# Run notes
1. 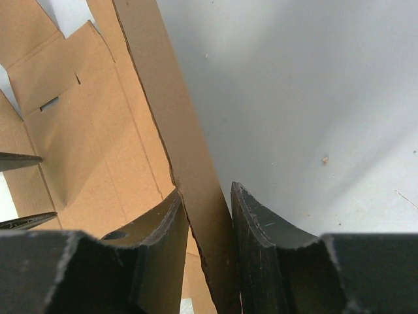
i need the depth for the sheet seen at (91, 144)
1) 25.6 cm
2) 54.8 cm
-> 1
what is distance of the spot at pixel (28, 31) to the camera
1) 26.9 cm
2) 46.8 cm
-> 1
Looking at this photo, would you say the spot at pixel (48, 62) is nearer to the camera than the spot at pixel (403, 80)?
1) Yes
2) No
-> 2
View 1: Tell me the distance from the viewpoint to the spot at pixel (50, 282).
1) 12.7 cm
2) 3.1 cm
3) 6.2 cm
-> 2
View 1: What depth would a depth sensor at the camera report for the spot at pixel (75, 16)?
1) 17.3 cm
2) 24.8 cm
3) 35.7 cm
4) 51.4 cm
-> 2
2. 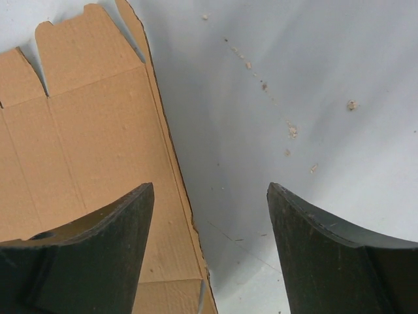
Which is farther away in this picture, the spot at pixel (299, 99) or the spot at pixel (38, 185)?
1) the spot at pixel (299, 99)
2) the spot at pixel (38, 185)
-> 2
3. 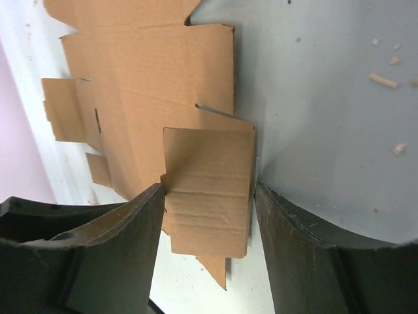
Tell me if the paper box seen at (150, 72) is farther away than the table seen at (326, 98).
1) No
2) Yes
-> 2
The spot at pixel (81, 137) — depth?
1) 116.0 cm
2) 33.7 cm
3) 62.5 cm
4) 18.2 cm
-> 2
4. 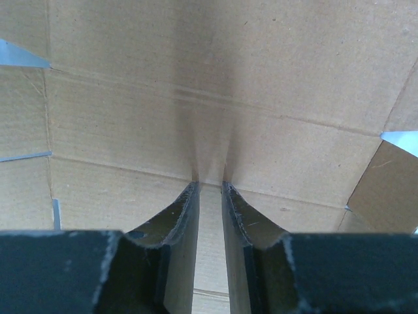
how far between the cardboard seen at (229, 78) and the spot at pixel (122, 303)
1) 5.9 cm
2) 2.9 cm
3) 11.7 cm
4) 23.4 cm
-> 3
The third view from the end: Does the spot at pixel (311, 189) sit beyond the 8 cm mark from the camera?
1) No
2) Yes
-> 2
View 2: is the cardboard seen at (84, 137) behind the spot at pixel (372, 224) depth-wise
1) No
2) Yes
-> 2
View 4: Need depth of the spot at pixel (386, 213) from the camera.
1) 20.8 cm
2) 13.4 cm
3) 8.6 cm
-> 2
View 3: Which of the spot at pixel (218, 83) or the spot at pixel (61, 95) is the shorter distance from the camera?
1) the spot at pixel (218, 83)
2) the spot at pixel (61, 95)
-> 1
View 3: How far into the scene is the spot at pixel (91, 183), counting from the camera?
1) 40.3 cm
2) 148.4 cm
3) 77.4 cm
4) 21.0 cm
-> 1
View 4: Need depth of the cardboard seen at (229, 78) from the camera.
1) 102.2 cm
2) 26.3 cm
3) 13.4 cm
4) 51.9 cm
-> 3
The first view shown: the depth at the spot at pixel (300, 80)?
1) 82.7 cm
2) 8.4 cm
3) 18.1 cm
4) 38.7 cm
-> 3
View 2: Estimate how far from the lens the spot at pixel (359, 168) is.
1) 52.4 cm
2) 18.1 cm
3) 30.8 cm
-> 2
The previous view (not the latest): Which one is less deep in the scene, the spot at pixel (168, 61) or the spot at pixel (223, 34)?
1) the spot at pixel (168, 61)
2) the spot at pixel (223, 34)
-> 2
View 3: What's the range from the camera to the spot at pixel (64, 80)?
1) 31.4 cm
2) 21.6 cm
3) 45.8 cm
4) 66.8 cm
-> 1
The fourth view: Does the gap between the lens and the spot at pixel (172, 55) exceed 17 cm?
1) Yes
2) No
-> 2
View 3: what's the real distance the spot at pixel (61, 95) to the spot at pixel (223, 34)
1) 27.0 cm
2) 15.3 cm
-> 1
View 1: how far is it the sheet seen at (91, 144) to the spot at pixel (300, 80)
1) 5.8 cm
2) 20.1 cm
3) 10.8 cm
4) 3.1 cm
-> 2
